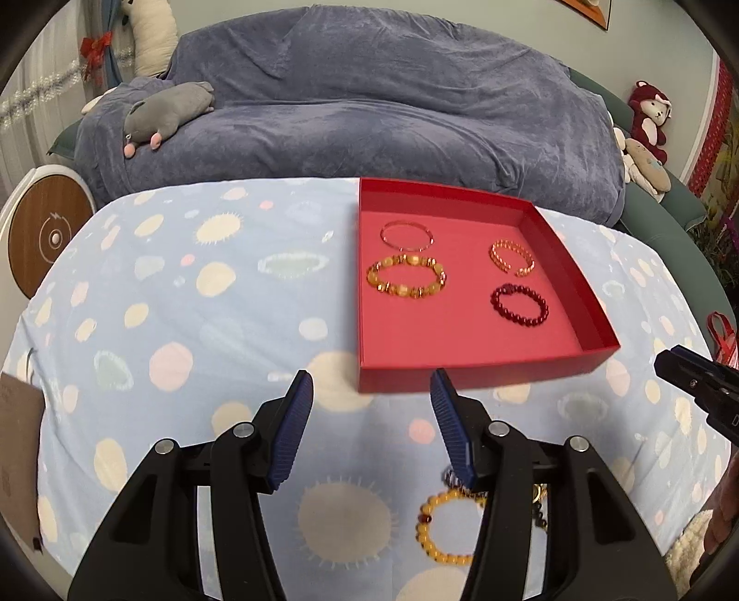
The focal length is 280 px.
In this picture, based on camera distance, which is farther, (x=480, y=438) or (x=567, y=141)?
(x=567, y=141)

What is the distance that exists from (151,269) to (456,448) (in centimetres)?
35.1

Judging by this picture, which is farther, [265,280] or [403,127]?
[403,127]

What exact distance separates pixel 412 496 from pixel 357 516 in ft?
0.128

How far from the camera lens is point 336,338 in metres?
0.234

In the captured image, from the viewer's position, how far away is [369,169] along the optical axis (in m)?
0.763

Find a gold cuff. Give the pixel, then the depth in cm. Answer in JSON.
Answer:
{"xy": [512, 257], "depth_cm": 32.3}

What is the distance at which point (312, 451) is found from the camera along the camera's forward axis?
17.3 cm

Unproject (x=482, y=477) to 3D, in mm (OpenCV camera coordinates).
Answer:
(30, 47, 61)

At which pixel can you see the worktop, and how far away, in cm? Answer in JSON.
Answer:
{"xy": [194, 323], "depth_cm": 22.6}

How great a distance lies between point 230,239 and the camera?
30.3 cm

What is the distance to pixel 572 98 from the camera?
0.830m

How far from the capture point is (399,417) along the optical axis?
7.66 inches

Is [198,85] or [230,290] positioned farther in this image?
[198,85]

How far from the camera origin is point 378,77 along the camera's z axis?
0.882m

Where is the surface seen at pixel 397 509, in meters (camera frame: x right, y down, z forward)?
(0.018, 0.138, 0.151)

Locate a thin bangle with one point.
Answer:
(406, 236)

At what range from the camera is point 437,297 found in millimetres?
271

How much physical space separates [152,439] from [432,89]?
128.9 centimetres

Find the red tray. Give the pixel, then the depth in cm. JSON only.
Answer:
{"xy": [466, 376], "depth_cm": 18.6}

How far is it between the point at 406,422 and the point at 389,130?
0.804m

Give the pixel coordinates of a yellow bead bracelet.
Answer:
(406, 276)

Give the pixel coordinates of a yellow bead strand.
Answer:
(439,531)
